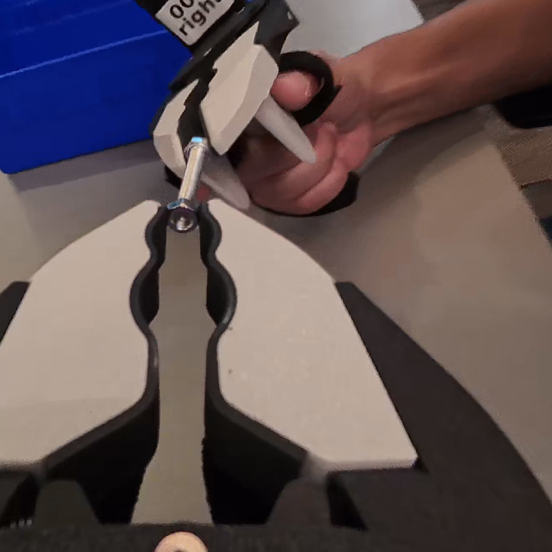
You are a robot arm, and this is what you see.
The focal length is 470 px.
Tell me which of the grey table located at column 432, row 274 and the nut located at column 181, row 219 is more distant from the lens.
It would be the grey table.
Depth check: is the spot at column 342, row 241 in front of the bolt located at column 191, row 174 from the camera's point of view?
no
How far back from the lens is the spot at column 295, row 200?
Somewhere near 0.276m.
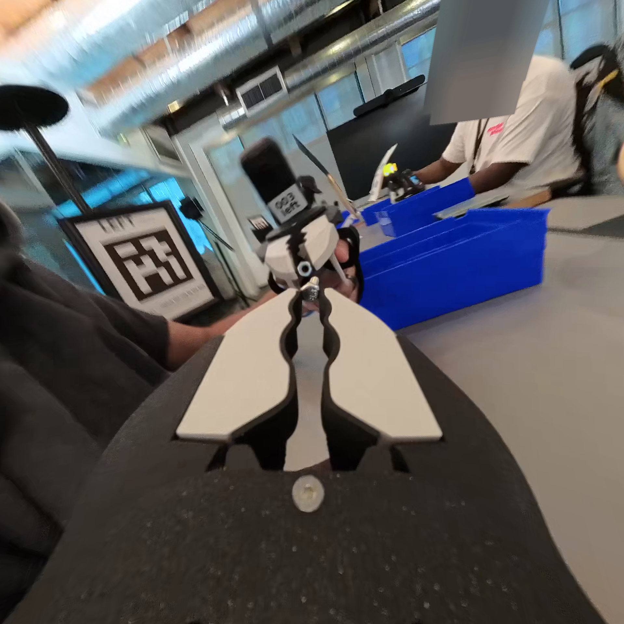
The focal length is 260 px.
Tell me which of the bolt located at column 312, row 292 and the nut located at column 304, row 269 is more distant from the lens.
It would be the nut.
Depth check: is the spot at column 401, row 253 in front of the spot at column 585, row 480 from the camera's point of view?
no
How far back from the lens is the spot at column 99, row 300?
Somewhere near 0.367m.
